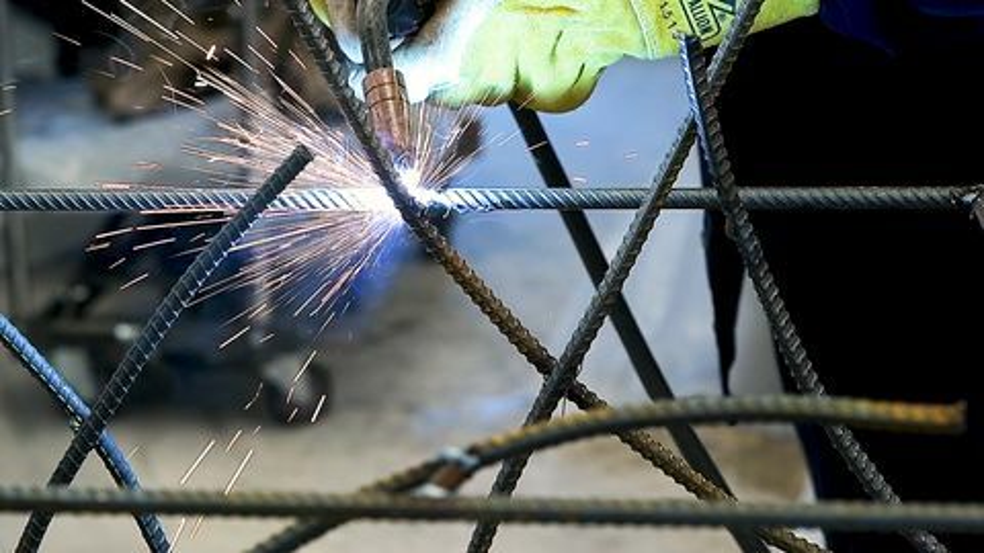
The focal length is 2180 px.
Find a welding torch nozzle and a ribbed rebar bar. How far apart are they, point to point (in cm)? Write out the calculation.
Welding torch nozzle: pixel (390, 111), depth ≈ 160.9 cm
Ribbed rebar bar: pixel (722, 412), depth ≈ 117.3 cm
Difference across the image ≈ 27.8 cm
Depth difference = 160.9 − 117.3 = 43.6 cm
Straight-line distance = √(difference across the image² + depth difference²) = √(27.8² + 43.6²) = 51.7 cm
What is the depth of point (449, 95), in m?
2.060
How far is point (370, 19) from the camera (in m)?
1.664
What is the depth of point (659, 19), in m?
1.925
